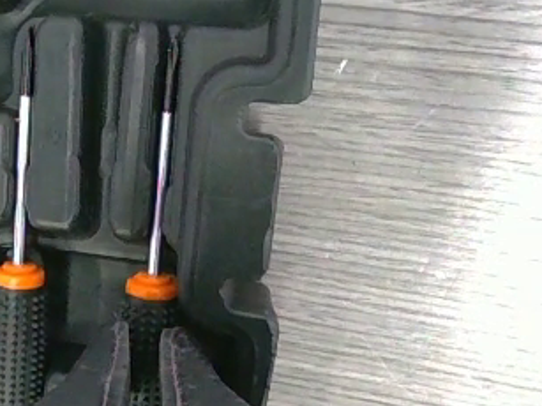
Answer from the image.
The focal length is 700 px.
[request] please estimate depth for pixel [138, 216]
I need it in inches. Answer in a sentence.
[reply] Along the camera's viewing axis, pixel [138, 216] is 4.9 in out.
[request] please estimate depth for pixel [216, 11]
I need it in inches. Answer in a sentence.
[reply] Along the camera's viewing axis, pixel [216, 11] is 4.9 in out.
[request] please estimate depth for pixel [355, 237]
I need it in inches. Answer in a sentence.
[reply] Along the camera's viewing axis, pixel [355, 237] is 5.8 in out.
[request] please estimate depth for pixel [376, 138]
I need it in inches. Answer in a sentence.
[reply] Along the camera's viewing axis, pixel [376, 138] is 5.7 in out.
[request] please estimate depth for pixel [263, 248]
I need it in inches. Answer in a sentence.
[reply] Along the camera's viewing axis, pixel [263, 248] is 4.8 in out.
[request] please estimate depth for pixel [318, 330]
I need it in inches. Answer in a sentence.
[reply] Along the camera's viewing axis, pixel [318, 330] is 5.9 in out.
